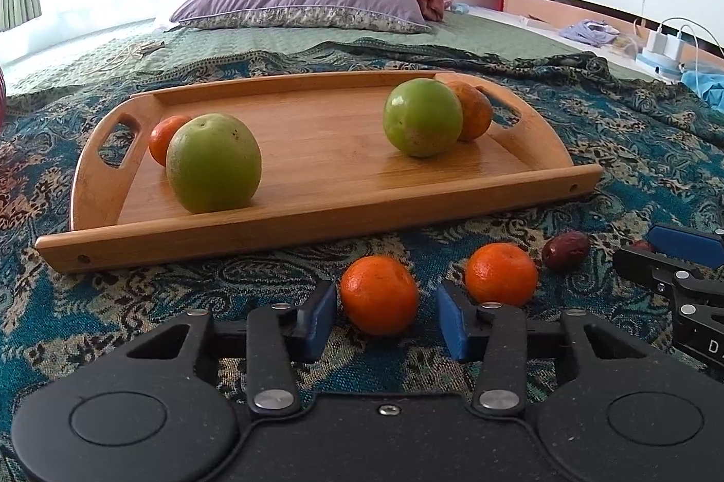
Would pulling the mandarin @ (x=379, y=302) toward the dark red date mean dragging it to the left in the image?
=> no
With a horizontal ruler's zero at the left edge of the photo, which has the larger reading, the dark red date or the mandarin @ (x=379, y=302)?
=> the dark red date
